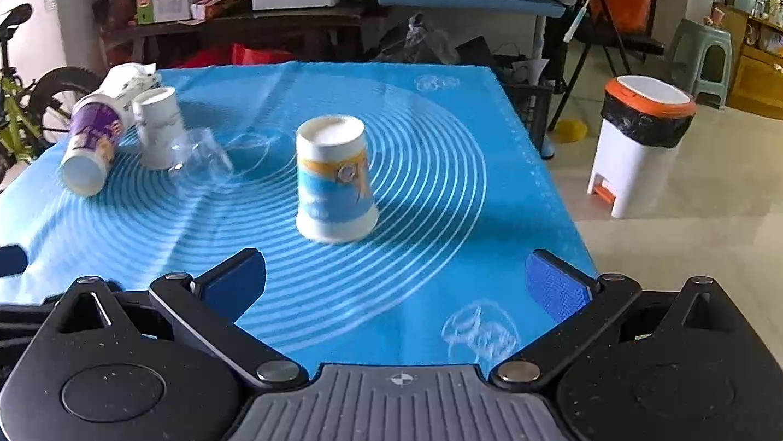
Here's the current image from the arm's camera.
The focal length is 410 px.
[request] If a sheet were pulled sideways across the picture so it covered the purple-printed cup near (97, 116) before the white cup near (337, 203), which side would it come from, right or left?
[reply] left
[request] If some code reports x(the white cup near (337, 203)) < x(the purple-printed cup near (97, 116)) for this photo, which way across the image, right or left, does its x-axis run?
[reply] left
